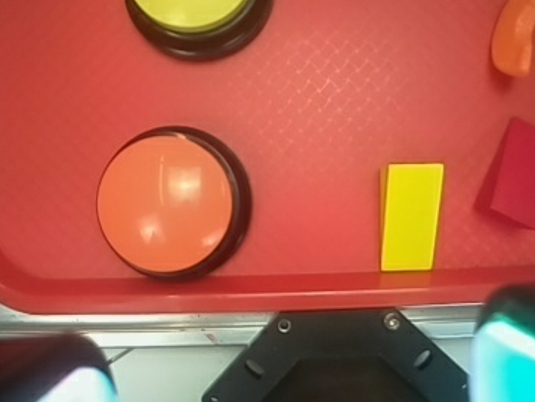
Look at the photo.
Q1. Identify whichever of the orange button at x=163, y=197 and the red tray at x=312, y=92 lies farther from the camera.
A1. red tray

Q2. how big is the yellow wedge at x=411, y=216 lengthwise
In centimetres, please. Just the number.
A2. 6.2

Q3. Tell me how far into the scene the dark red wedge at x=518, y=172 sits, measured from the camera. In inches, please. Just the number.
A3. 11.2

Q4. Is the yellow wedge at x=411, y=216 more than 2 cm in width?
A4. Yep.

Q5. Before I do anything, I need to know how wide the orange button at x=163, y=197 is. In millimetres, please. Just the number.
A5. 68

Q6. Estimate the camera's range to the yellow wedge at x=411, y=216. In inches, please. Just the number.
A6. 11.0

